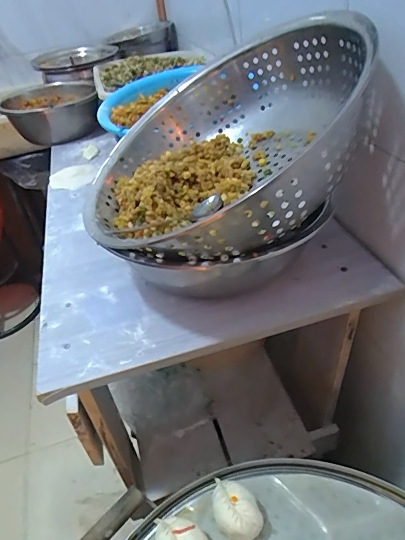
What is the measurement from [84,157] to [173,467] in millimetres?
738

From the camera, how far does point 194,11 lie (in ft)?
3.848

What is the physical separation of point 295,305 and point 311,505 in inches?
10.69

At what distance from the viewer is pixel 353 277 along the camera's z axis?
54.7cm

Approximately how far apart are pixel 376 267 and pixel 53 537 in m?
1.045

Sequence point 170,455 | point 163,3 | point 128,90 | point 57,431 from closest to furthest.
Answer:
1. point 170,455
2. point 128,90
3. point 57,431
4. point 163,3

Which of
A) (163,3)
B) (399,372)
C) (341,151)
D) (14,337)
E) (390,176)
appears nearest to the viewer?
(341,151)

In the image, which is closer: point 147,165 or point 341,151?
point 341,151

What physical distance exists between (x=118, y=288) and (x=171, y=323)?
0.111 m

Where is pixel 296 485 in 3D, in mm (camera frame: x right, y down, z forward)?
(132, 302, 564)

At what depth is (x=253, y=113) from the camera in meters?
0.666

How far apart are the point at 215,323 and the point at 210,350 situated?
0.124 feet

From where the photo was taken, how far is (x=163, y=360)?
1.573 ft

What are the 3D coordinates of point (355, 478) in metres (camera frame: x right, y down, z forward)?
(0.210, 0.288, 0.554)

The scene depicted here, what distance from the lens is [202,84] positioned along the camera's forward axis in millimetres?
668

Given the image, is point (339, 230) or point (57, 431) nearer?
point (339, 230)

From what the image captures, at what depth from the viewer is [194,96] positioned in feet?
2.254

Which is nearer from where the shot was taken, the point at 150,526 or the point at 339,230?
the point at 150,526

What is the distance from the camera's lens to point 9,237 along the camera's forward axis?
5.602 feet

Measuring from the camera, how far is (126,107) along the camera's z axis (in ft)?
2.854

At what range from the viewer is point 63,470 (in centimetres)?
116.0

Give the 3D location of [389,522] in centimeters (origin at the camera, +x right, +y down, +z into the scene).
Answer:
(23.7, 32.0, 50.9)

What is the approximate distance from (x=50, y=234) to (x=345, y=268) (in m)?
0.508
